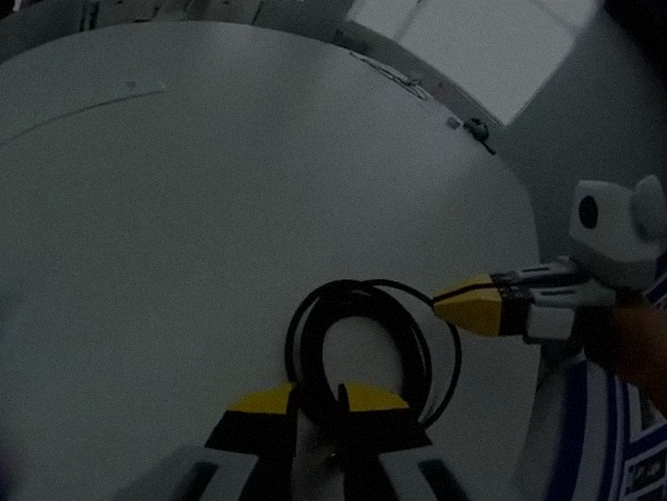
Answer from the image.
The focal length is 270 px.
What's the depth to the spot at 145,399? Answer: The camera is 8.9 centimetres from the spot at 145,399.
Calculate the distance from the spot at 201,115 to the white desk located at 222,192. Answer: I get 12.3 centimetres.
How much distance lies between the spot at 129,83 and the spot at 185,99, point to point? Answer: I get 10.0 centimetres.
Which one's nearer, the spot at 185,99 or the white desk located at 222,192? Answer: I'd say the white desk located at 222,192.
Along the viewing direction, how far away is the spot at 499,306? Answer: 14.1 centimetres from the camera.
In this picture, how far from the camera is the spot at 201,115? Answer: That's 23.0 centimetres.
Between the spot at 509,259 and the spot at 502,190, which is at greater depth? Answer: It would be the spot at 502,190.
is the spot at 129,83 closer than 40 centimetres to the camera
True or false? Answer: True
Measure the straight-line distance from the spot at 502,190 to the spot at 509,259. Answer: It comes to 45.0 centimetres.
